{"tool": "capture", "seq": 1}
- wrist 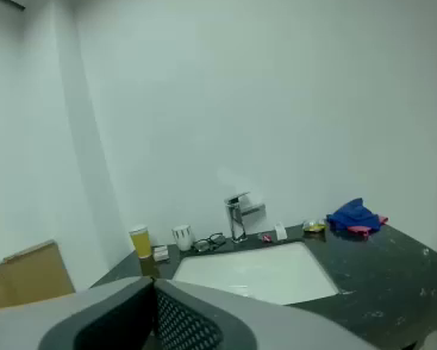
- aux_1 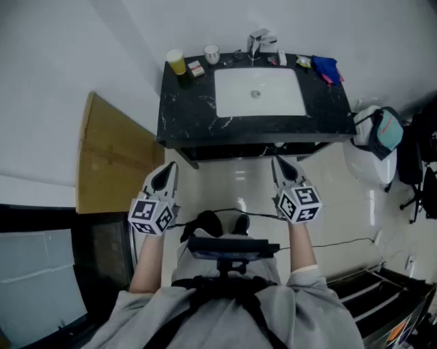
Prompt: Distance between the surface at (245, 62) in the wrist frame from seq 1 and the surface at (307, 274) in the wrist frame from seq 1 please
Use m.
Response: 0.781 metres

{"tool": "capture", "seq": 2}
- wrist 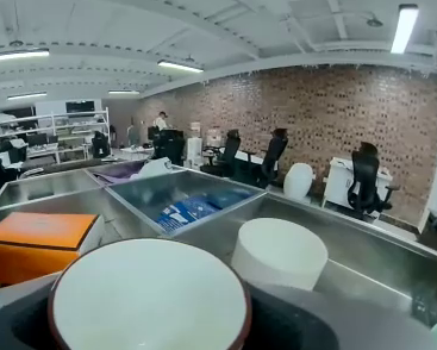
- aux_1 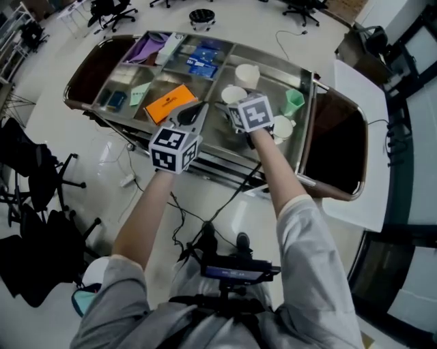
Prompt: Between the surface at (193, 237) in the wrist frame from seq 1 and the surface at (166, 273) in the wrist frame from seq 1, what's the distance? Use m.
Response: 0.256 metres

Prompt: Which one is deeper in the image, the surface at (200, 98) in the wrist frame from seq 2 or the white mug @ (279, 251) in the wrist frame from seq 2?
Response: the surface at (200, 98) in the wrist frame from seq 2

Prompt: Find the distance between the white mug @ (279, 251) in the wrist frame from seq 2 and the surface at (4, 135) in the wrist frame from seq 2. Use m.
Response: 6.701 metres

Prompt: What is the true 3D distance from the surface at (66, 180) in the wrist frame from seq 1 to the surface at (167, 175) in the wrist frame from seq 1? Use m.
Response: 0.464 metres

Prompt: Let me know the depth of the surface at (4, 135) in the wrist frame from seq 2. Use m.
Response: 2.738 metres

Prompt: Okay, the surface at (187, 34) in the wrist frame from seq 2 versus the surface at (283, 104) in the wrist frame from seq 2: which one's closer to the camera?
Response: the surface at (187, 34) in the wrist frame from seq 2

